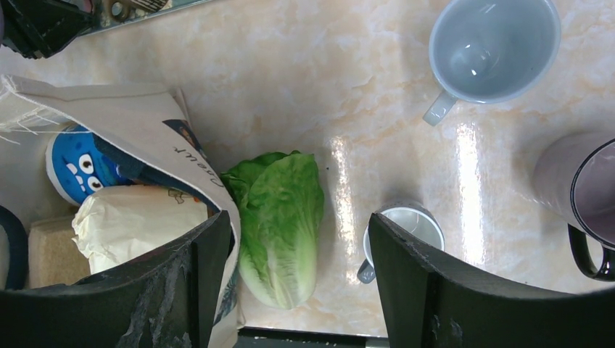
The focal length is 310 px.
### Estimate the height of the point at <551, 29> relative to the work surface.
It's 0.096 meters up.

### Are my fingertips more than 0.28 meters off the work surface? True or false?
false

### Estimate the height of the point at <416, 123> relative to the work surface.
Its height is 0.000 meters.

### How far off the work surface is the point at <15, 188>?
It's 0.146 meters up.

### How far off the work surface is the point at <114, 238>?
It's 0.165 meters up.

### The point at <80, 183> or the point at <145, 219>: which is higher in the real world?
It's the point at <145, 219>.

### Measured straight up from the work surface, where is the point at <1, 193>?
Its height is 0.161 meters.

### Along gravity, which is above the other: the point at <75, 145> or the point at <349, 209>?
It's the point at <75, 145>.

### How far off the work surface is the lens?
It's 0.363 meters up.

